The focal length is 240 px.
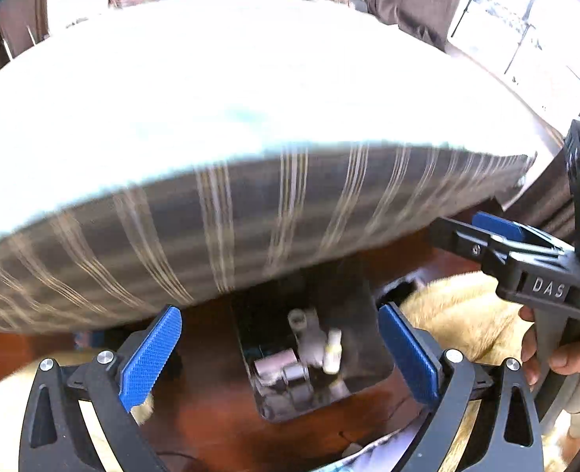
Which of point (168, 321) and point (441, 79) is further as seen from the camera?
point (441, 79)

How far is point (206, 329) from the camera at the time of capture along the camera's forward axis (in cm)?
45.2

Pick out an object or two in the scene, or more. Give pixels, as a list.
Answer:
- window (517, 35)

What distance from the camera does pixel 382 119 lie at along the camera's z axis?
0.112 m

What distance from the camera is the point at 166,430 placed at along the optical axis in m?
0.323

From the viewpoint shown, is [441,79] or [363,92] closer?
[363,92]

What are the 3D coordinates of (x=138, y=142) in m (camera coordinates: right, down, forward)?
(-0.055, -0.035, 0.072)

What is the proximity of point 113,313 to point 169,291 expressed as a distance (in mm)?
60

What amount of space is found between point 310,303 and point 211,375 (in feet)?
0.812

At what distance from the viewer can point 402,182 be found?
0.498 feet

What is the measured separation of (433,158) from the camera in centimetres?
14.6

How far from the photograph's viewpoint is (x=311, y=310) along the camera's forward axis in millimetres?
442

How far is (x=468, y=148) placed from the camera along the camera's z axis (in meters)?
0.159

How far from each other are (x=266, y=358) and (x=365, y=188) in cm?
36.1

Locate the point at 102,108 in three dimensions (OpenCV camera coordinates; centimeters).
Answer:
(-6.9, -4.8, 6.1)

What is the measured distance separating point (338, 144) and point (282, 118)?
3.1 cm

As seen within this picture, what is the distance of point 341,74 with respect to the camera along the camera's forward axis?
0.322 feet

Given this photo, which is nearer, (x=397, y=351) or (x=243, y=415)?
(x=397, y=351)
